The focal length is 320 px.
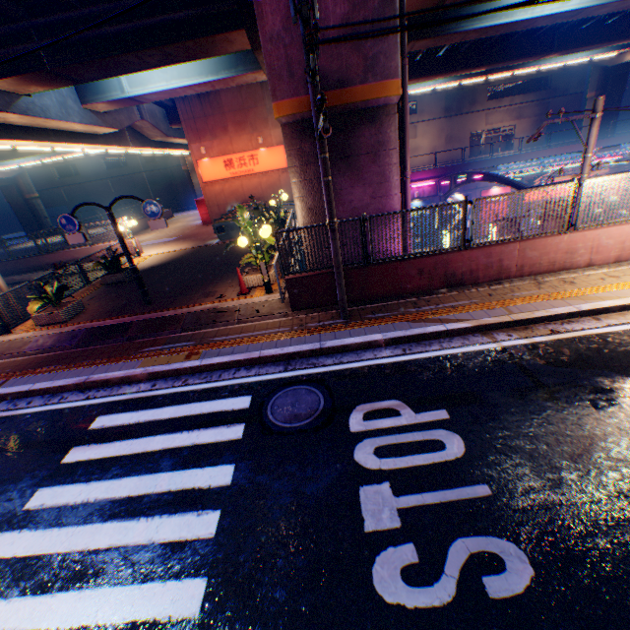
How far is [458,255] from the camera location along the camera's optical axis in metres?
8.09

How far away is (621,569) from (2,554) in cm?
713

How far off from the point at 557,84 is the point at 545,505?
59.7 metres

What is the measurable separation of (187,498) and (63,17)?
48.1 ft

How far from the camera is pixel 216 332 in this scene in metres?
8.45

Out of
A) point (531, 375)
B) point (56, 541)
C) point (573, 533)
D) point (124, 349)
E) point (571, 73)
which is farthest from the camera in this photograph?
point (571, 73)

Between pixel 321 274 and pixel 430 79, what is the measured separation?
2656 cm

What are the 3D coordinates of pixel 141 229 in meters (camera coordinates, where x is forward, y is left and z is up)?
(29.09, 16.05, 7.86)

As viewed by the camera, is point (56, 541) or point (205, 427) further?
point (205, 427)

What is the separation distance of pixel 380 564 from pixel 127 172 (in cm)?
5676

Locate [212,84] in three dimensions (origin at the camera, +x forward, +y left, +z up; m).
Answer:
(15.98, 5.22, 11.71)

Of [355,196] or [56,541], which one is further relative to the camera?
[355,196]

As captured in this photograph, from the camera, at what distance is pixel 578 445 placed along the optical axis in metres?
4.19

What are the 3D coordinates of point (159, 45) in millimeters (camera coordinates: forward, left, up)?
(10648, 5241, 9101)

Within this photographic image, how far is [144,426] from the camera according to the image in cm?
588

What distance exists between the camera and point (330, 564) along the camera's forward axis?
3.43 m

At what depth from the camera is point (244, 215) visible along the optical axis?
9.79 meters

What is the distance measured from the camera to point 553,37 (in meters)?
23.7

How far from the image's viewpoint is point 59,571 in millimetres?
3812

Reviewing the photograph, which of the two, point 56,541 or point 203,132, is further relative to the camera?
point 203,132

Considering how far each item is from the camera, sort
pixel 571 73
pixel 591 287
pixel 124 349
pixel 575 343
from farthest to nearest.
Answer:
pixel 571 73, pixel 124 349, pixel 591 287, pixel 575 343

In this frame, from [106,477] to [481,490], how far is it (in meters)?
5.45

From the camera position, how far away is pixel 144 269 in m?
15.6
